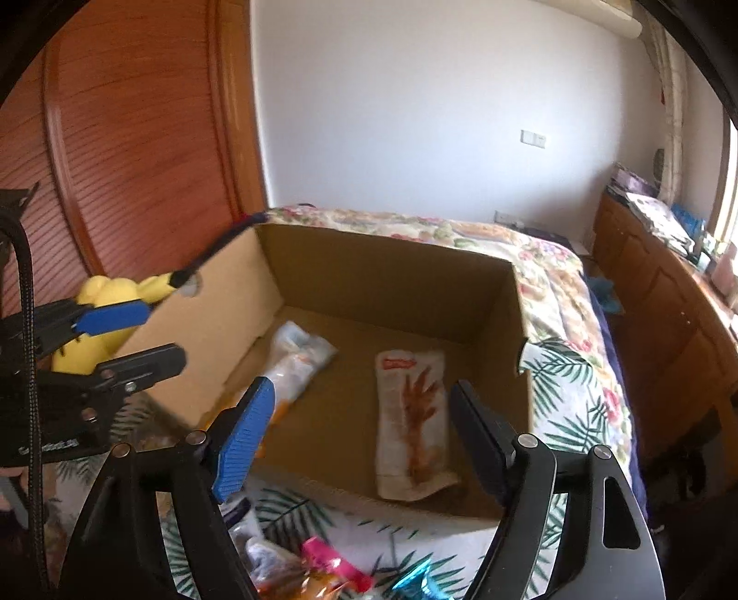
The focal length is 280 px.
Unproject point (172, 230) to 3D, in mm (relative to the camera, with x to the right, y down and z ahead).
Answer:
(-685, -273, 835)

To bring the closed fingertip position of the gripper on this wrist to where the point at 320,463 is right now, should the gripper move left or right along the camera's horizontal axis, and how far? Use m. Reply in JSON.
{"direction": "left", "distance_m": 0.039}

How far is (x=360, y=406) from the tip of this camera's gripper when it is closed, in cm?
16.1

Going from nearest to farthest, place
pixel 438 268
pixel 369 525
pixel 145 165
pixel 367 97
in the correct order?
pixel 369 525 < pixel 438 268 < pixel 145 165 < pixel 367 97

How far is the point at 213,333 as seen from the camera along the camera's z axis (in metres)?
0.283

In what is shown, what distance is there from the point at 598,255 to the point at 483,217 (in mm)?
886

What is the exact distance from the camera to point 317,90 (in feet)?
4.993

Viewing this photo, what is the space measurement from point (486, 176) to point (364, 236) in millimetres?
1734

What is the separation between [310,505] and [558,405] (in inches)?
11.16

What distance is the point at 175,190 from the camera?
800 mm

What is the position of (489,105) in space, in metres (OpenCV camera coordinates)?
(0.779, -1.229, 1.284)

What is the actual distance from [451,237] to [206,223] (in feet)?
3.273

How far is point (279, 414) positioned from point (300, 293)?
16.7 centimetres

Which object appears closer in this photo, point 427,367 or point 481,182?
point 427,367

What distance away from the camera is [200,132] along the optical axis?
81.1 cm

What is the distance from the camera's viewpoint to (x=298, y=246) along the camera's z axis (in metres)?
0.325

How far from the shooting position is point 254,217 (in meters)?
1.186

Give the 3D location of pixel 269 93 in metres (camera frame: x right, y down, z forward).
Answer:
(-0.689, -1.583, 1.595)

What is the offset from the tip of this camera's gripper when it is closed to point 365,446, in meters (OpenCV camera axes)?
(0.003, 0.095, 0.114)

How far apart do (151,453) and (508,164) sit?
2.002 metres

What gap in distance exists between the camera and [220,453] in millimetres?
65

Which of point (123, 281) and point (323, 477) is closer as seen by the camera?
point (323, 477)

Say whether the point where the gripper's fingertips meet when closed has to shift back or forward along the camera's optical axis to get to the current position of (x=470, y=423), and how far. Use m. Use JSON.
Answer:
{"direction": "back", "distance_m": 0.043}

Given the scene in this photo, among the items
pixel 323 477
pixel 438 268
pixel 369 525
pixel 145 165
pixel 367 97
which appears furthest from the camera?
pixel 367 97

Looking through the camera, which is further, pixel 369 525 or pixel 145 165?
pixel 145 165

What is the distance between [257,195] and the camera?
201.7 cm

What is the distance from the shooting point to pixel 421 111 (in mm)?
1459
